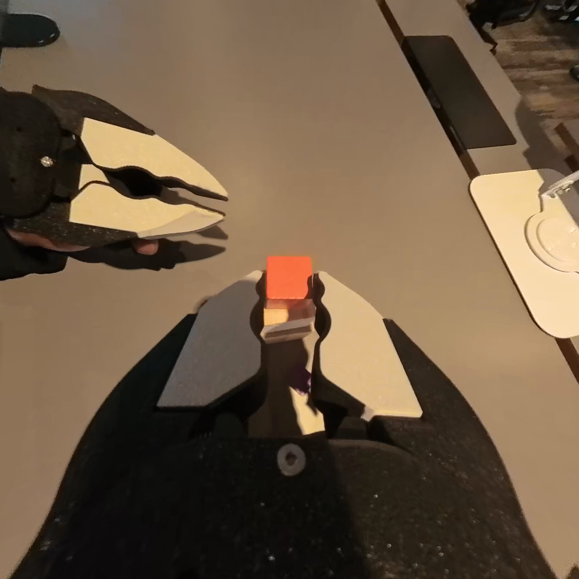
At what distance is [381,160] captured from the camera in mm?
332

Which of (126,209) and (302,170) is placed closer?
(126,209)

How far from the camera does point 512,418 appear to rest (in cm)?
24.5

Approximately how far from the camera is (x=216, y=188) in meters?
0.164

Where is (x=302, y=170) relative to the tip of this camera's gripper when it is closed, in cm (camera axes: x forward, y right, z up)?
(16.8, 1.8, 14.1)

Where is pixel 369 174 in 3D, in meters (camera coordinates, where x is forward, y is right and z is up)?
(0.322, 0.107, 0.153)

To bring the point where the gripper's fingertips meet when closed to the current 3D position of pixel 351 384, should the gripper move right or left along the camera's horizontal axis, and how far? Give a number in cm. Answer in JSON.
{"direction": "right", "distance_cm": 1.8}

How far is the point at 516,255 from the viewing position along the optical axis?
30.3 cm

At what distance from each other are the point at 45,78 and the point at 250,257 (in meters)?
0.359

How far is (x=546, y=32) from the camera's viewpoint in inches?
106.65

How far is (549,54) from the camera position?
2.579 meters

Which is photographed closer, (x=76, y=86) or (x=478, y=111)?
(x=76, y=86)

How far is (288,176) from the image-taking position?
30.6 cm

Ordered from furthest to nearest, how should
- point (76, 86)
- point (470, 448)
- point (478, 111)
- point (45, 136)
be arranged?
point (478, 111), point (76, 86), point (45, 136), point (470, 448)

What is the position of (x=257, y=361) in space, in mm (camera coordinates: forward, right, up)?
(74, -10, -22)

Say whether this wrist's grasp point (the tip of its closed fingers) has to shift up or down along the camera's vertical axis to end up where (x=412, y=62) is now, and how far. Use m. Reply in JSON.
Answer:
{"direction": "up", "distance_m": 0.382}

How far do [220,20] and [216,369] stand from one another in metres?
0.553

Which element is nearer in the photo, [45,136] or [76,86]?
[45,136]

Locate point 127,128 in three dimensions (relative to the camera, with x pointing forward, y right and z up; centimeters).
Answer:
(15.1, -10.1, 10.0)

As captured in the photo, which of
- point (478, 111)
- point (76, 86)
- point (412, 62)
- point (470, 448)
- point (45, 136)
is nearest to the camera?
point (470, 448)

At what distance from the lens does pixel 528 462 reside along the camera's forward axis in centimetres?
23.4

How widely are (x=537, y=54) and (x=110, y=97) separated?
425.3cm

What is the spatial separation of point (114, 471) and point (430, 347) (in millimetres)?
280

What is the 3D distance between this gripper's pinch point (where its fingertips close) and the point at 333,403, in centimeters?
8.6

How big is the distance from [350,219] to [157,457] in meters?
0.294

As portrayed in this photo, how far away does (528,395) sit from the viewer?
25.4 cm

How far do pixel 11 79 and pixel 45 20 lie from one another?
11.1 centimetres
